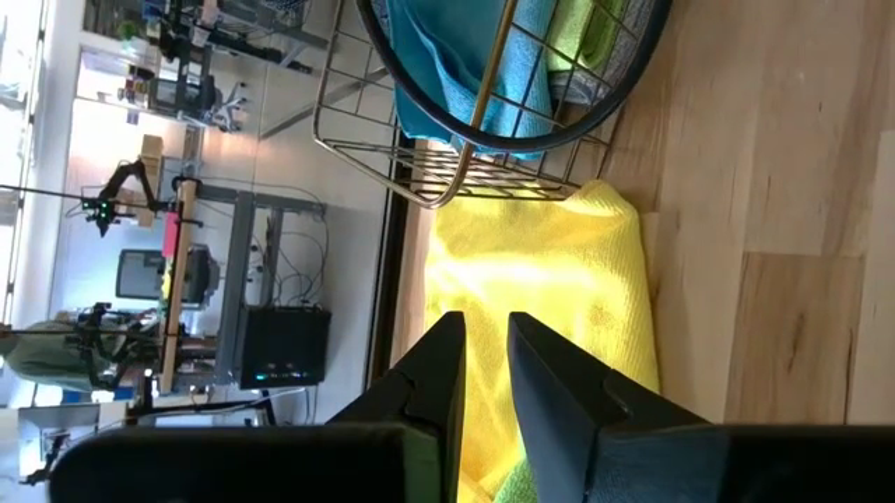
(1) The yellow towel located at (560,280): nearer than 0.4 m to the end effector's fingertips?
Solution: Yes
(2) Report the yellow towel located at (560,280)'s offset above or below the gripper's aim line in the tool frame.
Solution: Down: 0.056 m
